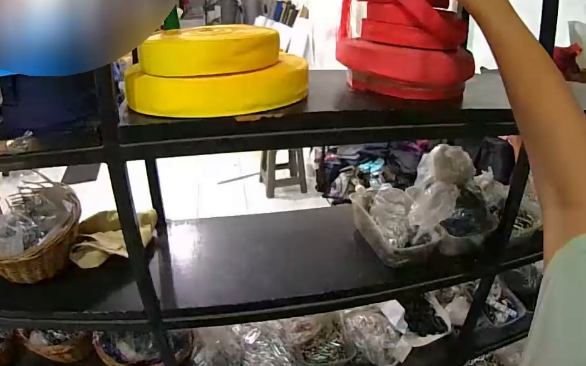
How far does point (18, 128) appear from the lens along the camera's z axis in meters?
0.35

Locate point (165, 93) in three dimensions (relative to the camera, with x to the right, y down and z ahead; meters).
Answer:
(-0.139, -0.097, 0.398)

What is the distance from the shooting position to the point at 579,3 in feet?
3.86

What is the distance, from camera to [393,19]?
464 millimetres

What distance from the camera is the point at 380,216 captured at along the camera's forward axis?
0.63 metres

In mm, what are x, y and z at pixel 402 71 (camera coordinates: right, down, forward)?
(135, -138, 452)

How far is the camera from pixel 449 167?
0.60 m

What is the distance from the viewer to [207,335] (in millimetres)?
654

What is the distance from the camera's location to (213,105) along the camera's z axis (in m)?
0.40

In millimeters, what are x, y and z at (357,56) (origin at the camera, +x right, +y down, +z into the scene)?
(83, -163, 476)

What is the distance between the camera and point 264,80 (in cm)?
40.4

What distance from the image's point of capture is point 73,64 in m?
0.35
